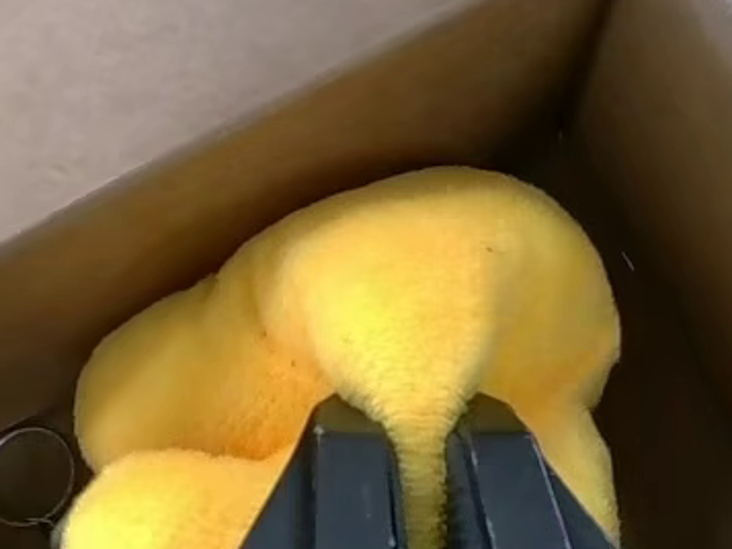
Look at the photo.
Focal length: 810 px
**Question:** Are the camera and point (242,316) separated by more than 10 inches?
**Answer:** no

**Question:** Which is nearer to the camera, would you say: point (347,423) or point (103,420)?
**Answer:** point (347,423)

**Question:** What's the camera's distance to point (167,287)? [inches]
**Answer:** approximately 5.0 inches

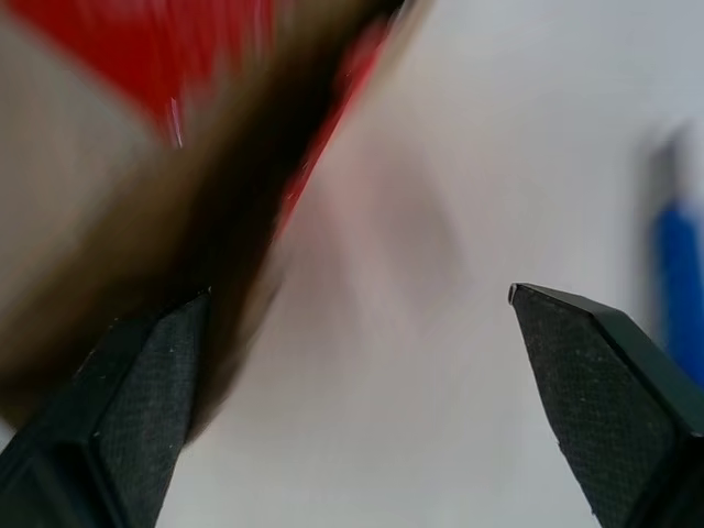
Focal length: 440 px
**Question:** Are the camera and point (458,257) separated by more than 10 inches?
**Answer:** no

**Question:** Which is nearer to the camera, would you say: point (188,298) or point (145,436)?
**Answer:** point (145,436)

**Question:** What's the camera's distance to point (701,469)? [inches]
**Answer:** approximately 2.1 inches

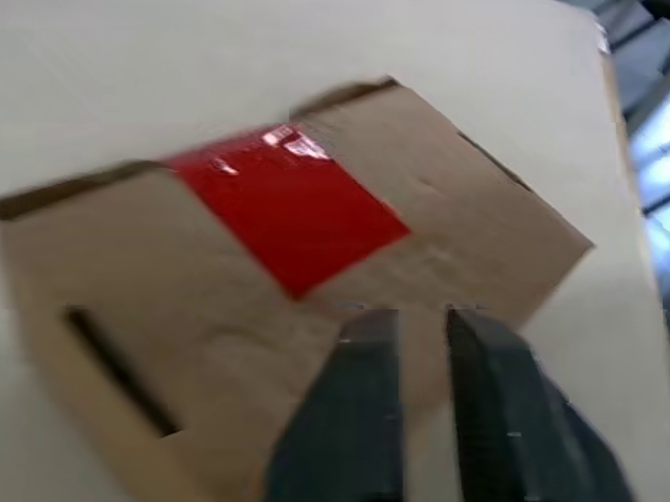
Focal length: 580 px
**Question:** Are the camera and point (262,248) separated by more than 4 inches?
**Answer:** yes

**Question:** Which is nearer to the camera, would you say: point (124,263) or point (380,365)?
**Answer:** point (380,365)

**Question:** What's the camera's distance to point (139,235)? [inches]
**Answer:** approximately 5.2 inches

